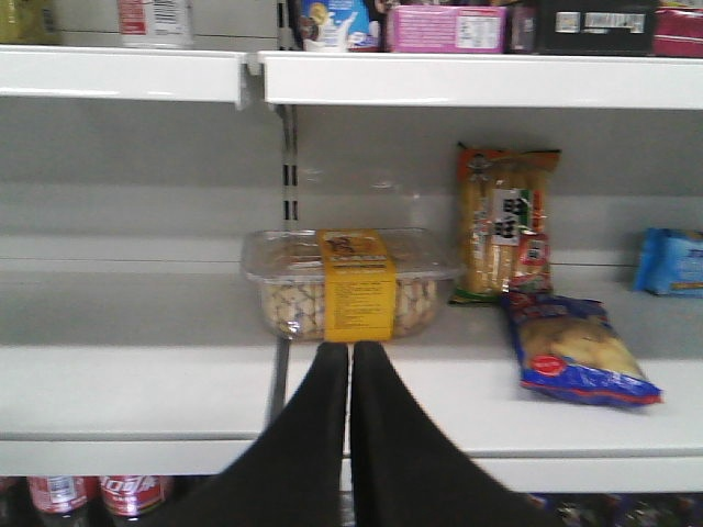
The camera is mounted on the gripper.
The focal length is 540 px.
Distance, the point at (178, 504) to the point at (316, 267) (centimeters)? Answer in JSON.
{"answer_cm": 49.0}
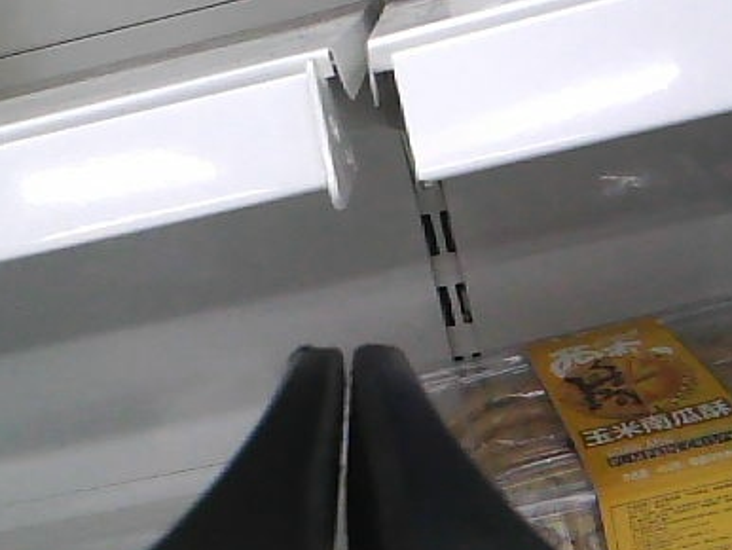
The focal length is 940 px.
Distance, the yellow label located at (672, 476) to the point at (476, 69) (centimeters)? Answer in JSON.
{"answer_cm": 25.6}
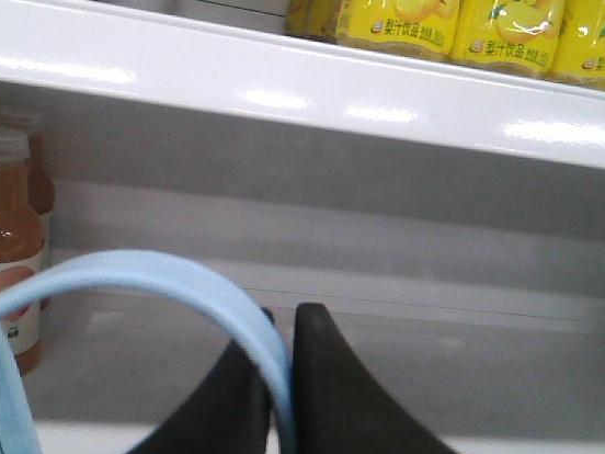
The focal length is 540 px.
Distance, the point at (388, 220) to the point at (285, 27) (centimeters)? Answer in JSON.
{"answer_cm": 24.3}
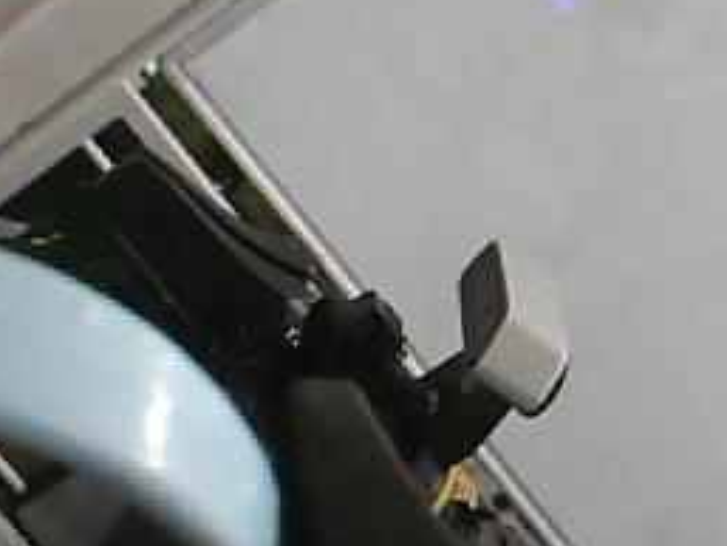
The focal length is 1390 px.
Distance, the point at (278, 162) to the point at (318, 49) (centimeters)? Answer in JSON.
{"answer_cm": 10.2}
